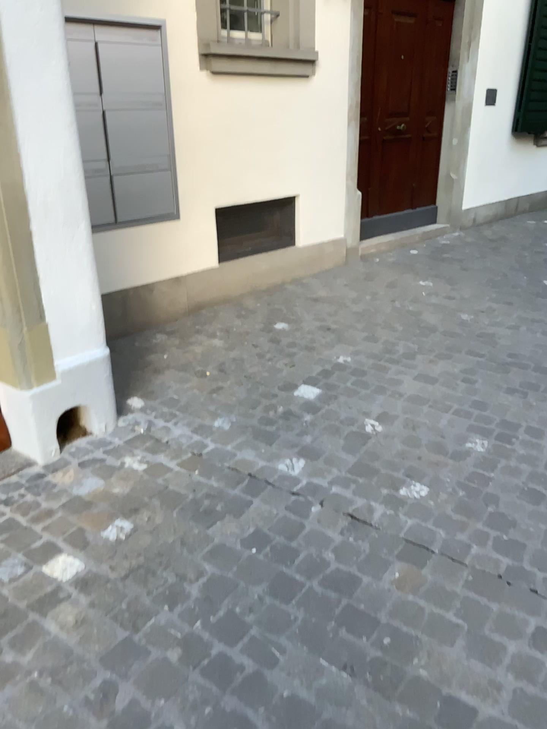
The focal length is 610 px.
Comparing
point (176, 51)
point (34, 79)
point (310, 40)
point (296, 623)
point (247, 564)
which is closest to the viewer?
point (296, 623)

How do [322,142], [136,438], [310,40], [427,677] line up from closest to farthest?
[427,677] < [136,438] < [310,40] < [322,142]

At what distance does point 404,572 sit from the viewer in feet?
5.90

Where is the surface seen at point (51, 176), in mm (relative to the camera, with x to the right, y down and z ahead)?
(-771, -628, 2119)

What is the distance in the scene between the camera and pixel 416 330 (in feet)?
11.7

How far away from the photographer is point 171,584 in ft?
5.77

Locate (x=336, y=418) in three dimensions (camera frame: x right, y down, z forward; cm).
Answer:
(28, 27, 266)

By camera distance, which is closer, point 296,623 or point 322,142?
point 296,623

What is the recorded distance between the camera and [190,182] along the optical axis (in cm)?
360

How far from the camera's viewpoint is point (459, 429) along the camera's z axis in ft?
8.37

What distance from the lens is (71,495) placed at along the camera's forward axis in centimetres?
216

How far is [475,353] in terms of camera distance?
327 centimetres

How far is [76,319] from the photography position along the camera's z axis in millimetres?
2342

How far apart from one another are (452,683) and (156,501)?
43.5 inches

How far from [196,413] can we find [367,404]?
2.54 ft

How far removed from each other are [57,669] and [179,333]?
2260 mm

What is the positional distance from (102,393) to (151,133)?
1.62 metres

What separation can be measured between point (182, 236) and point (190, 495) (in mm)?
1940

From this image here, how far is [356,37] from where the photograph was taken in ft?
14.2

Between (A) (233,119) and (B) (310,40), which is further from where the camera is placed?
(B) (310,40)

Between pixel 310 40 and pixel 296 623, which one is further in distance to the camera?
pixel 310 40

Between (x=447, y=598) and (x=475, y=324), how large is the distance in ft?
7.42

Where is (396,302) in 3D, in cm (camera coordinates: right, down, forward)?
(82, -36, 404)
